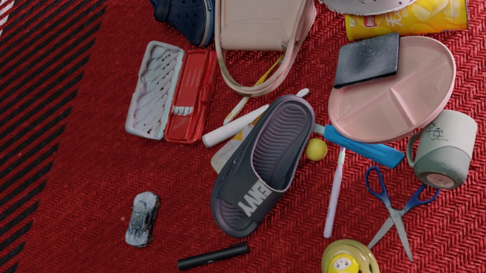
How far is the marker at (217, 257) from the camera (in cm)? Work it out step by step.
Edge pixels: (177, 266), (249, 246)
Physical size parallel to the image plane ≈ 13.0 cm
Apparent size = √((249 − 177)² + (266 − 246)²) = 75 px
Focal length ≈ 620 px
Distance from the camera = focal length × physical size / apparent size = 620 × 13.0 / 75 = 107.5 cm
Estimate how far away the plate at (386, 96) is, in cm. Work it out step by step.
Edge pixels: (342, 134), (451, 52)
Physical size parallel to the image plane ≈ 23.2 cm
Apparent size = √((451 − 342)² + (134 − 52)²) = 136 px
Distance from the camera = focal length × physical size / apparent size = 620 × 23.2 / 136 = 105.8 cm
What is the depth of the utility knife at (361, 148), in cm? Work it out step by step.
Edge pixels: (315, 126), (400, 161)
Physical size parallel to the image plane ≈ 15.9 cm
Apparent size = √((400 − 315)² + (161 − 126)²) = 92 px
Distance from the camera = focal length × physical size / apparent size = 620 × 15.9 / 92 = 107.2 cm
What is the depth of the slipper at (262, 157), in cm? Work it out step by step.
Edge pixels: (310, 105), (218, 227)
Physical size parallel to the image plane ≈ 25.8 cm
Apparent size = √((310 − 218)² + (227 − 105)²) = 153 px
Distance from the camera = focal length × physical size / apparent size = 620 × 25.8 / 153 = 104.5 cm
